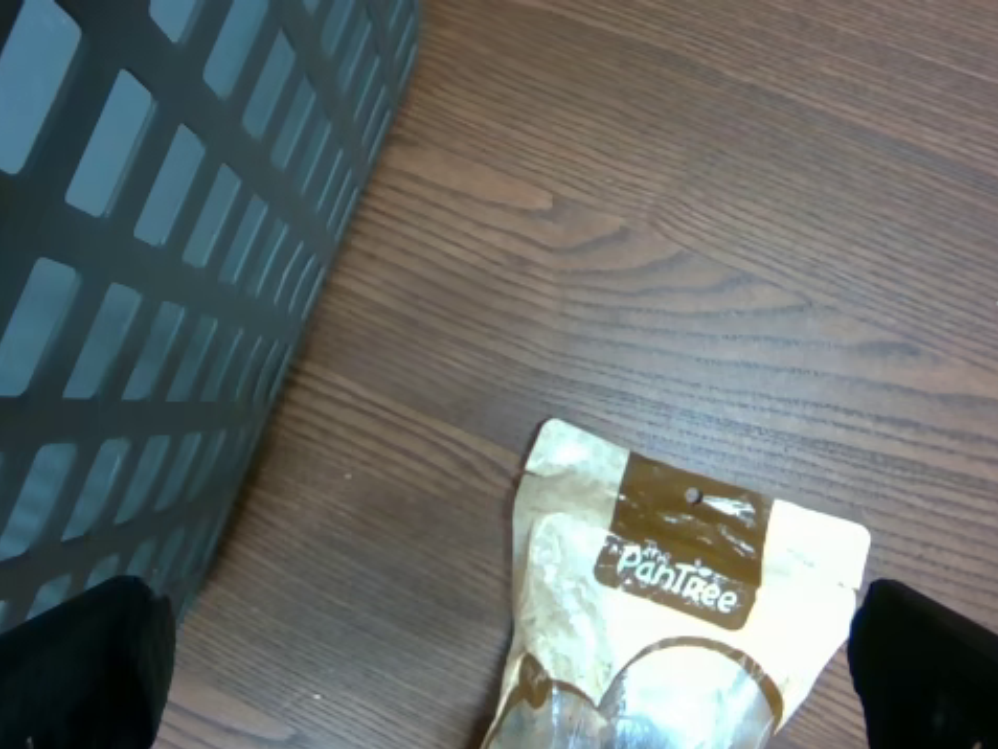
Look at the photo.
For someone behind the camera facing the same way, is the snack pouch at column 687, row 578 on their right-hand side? yes
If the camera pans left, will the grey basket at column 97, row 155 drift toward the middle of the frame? yes
